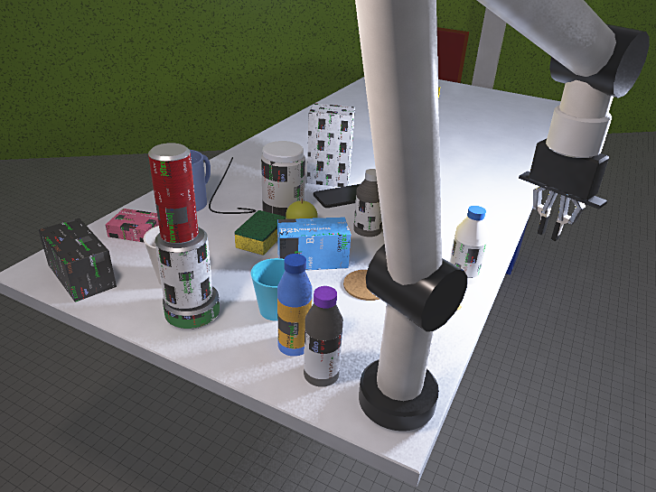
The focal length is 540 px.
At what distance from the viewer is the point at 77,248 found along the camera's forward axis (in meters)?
0.868

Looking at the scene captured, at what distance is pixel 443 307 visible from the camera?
593 mm

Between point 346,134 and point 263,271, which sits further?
point 346,134

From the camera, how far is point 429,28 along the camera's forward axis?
39.8 cm

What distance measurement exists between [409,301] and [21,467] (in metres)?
1.617

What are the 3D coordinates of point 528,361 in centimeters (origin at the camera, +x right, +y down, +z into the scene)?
(80.2, 46.3, 213.0)

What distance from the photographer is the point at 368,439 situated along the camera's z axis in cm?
67.2

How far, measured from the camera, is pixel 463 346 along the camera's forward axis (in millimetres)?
821

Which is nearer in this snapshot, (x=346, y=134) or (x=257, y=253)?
(x=257, y=253)

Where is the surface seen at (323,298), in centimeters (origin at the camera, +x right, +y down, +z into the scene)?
(-0.6, 6.6, 67.4)

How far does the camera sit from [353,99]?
182.6 cm

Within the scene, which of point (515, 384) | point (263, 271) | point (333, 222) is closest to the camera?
point (263, 271)

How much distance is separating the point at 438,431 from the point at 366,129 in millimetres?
1068

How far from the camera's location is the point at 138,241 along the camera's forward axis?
1027 millimetres

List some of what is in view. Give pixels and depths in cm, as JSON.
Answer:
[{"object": "bottle", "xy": [293, 305], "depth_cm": 73.7}, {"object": "box", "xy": [78, 259], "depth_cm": 84.3}]

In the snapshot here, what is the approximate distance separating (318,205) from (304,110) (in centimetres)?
63.1

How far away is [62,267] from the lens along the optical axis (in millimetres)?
851

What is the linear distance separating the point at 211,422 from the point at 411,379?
4.396 feet
